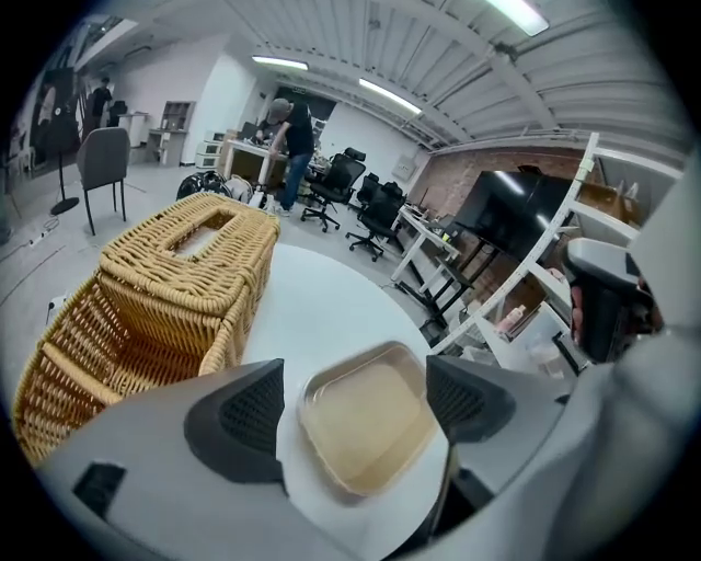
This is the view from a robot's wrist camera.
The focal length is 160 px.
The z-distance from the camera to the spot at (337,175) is 87.6 inches.
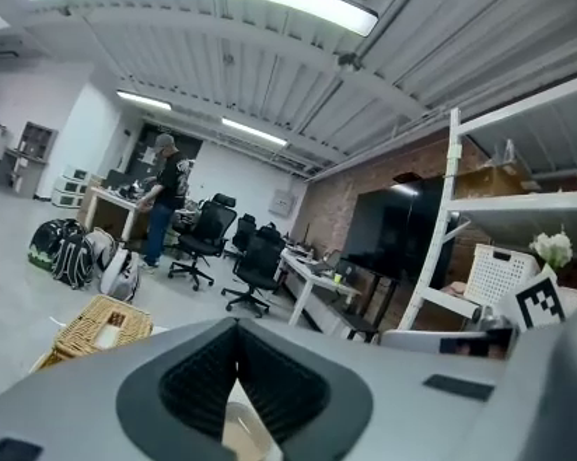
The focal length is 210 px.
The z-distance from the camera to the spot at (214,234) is 107.3 inches.
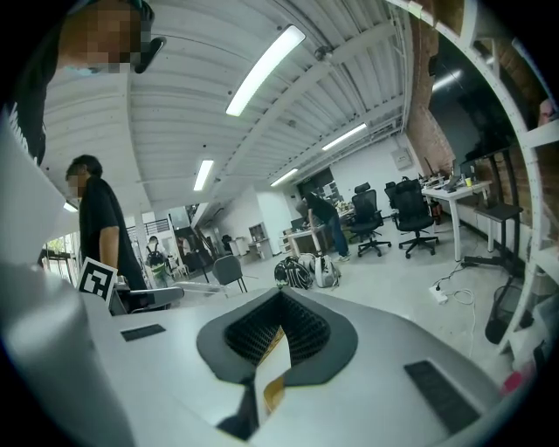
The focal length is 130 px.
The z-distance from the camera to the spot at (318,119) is 91.1 inches.
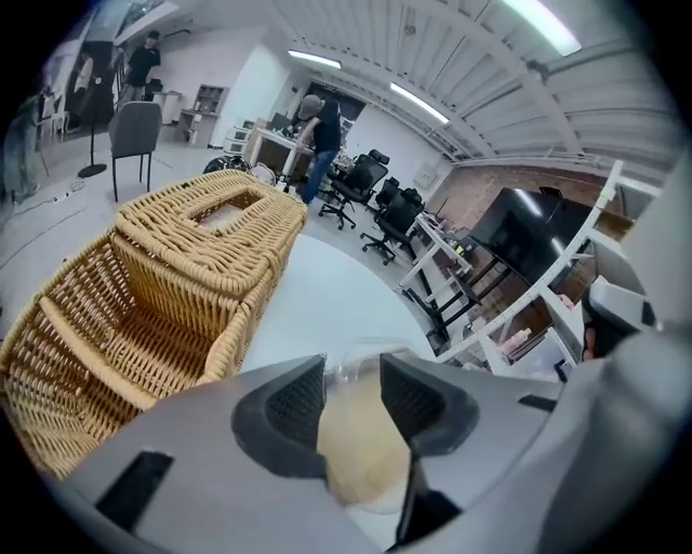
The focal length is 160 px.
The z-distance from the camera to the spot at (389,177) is 159.8 inches.
